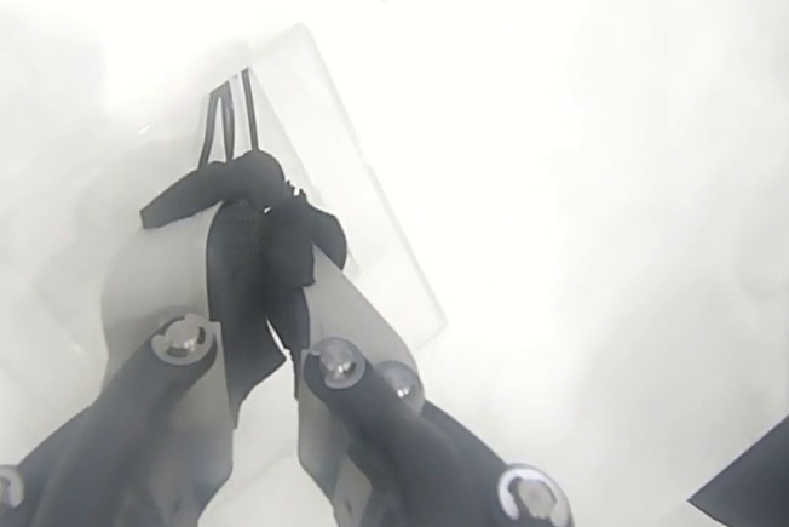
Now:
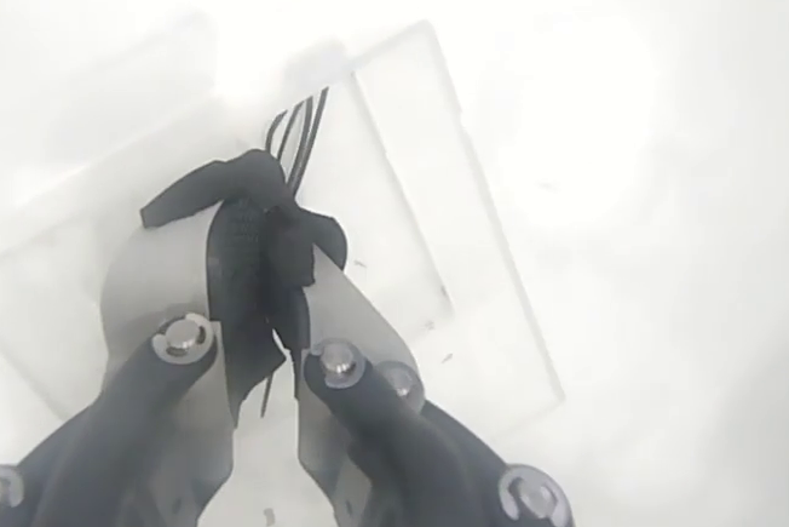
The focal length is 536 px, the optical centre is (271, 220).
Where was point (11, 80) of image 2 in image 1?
[16, 62]
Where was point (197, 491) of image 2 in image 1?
on the gripper
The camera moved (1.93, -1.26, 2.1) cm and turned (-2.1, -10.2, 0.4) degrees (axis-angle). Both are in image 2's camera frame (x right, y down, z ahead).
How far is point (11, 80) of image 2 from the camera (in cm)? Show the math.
In image 1: (16, 62)
Lens distortion: small
Without the rotation = (16, 62) rotated by (2.1, 10.2, -0.4) degrees = (122, 53)
Parallax in x = 122 - 11 = 111 px
Pixels from centre = 122 - 271 = -149 px
Depth = (focal length · move right - pixels from centre · move ahead) / parallax = (536 · 1.93 - (-149) · 2.1) / 111 = (1034.48 - (-312.9)) / 111 = 1347.38 / 111 = 12.1 cm
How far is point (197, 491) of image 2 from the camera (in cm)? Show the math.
In image 1: it moves with the camera, so can't triangulate
Estimated depth ≈ 9.1 cm
